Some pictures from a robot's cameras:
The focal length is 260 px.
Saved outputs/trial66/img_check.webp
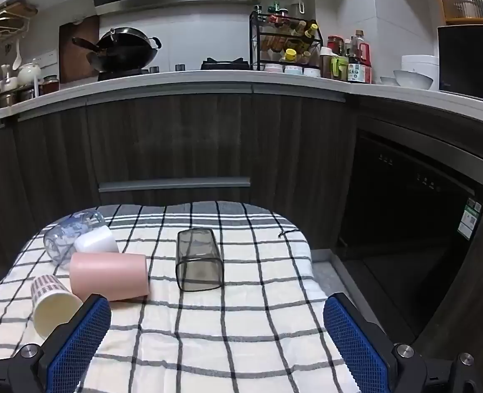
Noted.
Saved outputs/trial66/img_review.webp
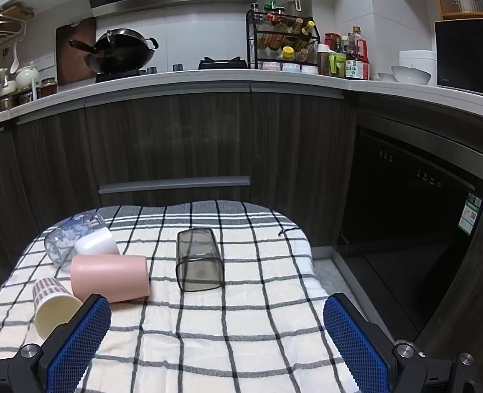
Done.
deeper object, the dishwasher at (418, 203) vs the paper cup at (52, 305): The dishwasher.
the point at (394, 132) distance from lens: 0.654 metres.
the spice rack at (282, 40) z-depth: 1.124 metres.
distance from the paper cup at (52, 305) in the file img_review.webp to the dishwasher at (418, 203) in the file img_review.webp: 0.797 metres.
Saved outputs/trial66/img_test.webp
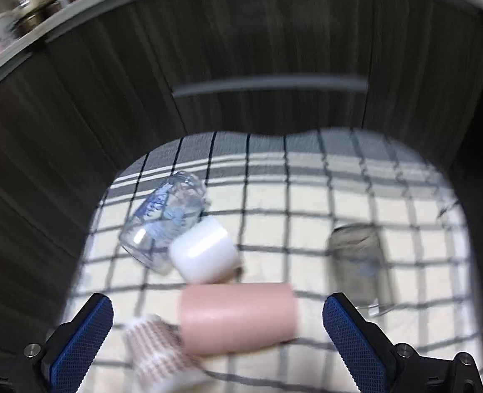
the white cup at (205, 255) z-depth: 0.250 metres.
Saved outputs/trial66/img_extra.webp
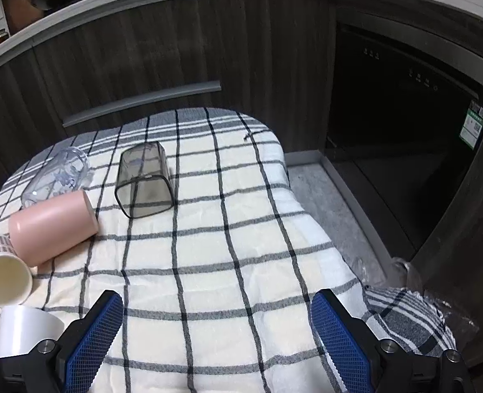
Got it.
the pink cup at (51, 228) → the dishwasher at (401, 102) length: 0.730 metres.
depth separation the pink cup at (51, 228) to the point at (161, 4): 0.349 metres.
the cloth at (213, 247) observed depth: 0.265 metres.
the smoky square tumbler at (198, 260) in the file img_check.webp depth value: 0.328 metres.
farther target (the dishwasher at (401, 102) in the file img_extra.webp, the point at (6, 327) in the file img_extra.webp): The dishwasher at (401, 102) in the file img_extra.webp.
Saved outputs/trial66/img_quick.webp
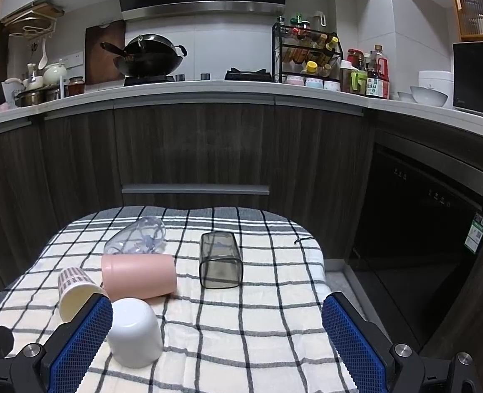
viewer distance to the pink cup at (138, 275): 0.316 metres.
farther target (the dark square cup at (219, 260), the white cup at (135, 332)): The dark square cup.
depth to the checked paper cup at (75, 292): 0.251 metres.
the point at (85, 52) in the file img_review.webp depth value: 1.092 metres.
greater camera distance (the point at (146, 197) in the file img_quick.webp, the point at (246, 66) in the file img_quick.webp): The point at (246, 66) in the file img_quick.webp.
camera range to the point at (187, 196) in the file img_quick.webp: 0.976 metres.
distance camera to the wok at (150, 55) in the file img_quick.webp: 0.923 metres.
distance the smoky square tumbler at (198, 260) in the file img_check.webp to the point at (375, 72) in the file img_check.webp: 1.042 metres.
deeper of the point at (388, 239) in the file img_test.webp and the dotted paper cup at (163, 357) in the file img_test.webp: The point at (388, 239) in the file img_test.webp.
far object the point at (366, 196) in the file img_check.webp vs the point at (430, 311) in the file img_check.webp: The point at (366, 196) in the file img_check.webp.
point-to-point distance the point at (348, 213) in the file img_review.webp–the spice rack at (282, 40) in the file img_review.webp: 0.894 metres.
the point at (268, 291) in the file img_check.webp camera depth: 0.349 metres.
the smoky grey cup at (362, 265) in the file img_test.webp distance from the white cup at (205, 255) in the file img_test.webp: 0.185 metres.
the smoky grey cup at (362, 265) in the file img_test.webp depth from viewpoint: 0.276 metres.
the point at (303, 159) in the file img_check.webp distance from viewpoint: 0.946 metres.
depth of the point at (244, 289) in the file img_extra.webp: 0.228 metres.
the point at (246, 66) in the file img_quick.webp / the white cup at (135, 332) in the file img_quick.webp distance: 1.403 metres.
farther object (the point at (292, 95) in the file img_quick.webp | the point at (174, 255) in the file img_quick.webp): The point at (292, 95) in the file img_quick.webp.
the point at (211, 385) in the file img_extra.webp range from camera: 0.162 metres.
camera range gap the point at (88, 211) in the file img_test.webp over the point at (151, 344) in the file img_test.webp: 0.659 metres.
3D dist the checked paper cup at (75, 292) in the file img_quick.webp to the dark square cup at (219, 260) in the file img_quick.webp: 0.209 metres.
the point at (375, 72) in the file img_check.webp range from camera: 0.889 metres.
